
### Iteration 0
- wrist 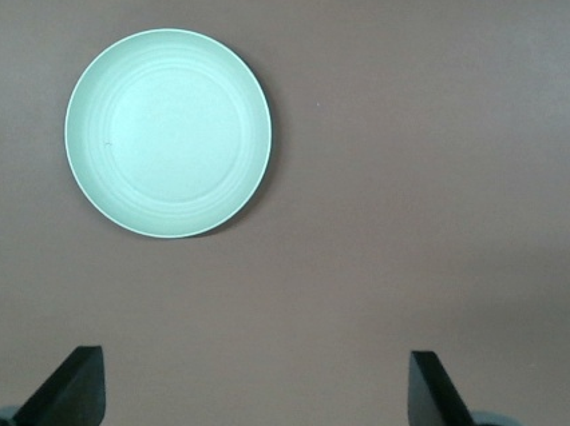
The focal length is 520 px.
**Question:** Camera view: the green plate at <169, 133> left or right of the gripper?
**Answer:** left

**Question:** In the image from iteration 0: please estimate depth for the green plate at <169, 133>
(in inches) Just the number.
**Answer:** 22.7


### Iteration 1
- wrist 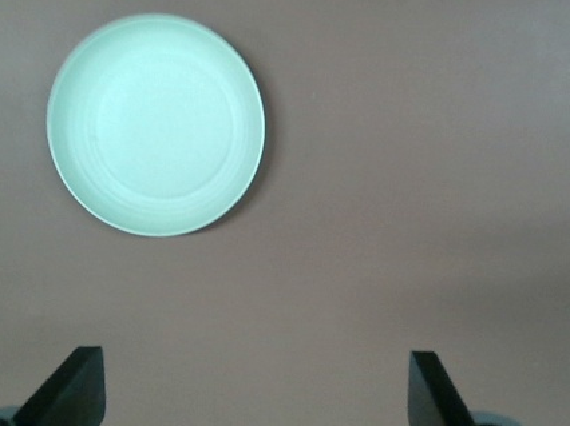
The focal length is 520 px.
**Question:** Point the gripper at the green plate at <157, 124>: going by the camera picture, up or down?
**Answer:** up

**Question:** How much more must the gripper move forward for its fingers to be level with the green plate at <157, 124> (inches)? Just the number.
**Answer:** 15.6

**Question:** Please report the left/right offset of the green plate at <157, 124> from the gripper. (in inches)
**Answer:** 5.2 to the left


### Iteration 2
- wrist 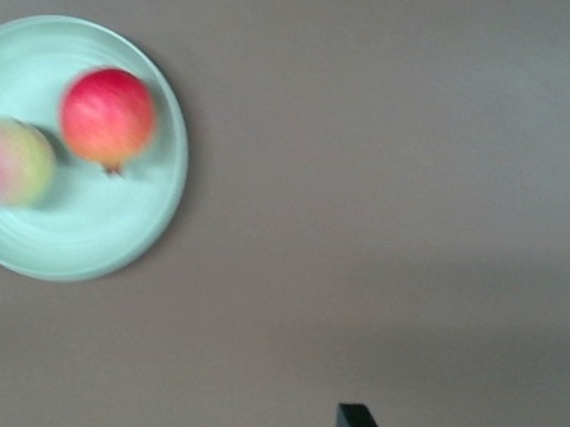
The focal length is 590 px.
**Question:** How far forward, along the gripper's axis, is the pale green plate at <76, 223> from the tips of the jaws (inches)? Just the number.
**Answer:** 14.7

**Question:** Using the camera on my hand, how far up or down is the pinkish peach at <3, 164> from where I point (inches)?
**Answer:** 2.1 up

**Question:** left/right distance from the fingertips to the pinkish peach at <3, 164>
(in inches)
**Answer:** 6.1 to the left

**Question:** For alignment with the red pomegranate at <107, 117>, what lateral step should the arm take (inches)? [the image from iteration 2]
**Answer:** 2.6 to the left

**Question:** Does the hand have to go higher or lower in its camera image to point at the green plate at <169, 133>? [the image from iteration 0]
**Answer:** up

